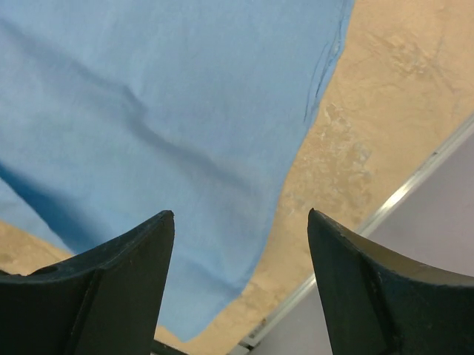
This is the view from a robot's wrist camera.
[INFO] sideways alignment to the garment located at (144, 107): left by 3 in
[INFO] fingertip plane to the garment located at (144, 107): 5 in
